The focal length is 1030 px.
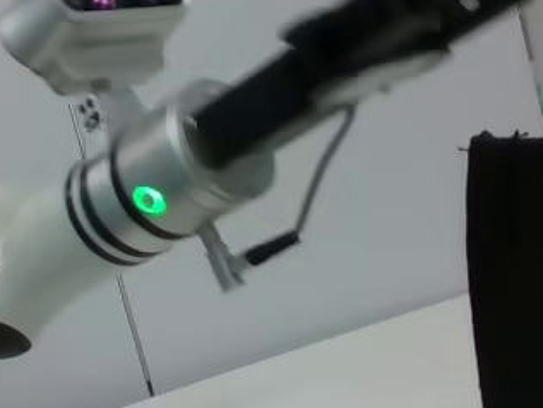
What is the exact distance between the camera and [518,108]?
99.1cm

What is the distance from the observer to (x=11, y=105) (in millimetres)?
869

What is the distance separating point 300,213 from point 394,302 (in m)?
0.126

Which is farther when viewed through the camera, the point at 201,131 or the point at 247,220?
the point at 247,220

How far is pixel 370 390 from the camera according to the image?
30.80 inches

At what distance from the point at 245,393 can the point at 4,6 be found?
0.381 meters

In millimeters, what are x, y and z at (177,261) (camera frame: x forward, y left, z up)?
(916, 84, -51)

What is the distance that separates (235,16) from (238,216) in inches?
7.00

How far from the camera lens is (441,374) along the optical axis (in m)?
0.780

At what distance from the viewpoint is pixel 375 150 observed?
95.7 cm

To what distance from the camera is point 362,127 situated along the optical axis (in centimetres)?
95.2

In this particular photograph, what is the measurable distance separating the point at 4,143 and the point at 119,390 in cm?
23.9

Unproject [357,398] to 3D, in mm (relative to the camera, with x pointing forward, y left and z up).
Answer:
(772, -63, -143)

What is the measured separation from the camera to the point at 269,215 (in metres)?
0.934

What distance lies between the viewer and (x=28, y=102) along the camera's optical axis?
87.3 cm

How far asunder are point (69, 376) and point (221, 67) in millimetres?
302

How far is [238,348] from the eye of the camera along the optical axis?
93.7cm

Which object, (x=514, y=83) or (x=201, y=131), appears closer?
(x=201, y=131)

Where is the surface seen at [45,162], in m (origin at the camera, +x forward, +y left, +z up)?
(0.880, 0.194, 0.036)

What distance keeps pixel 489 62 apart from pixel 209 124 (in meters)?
0.578
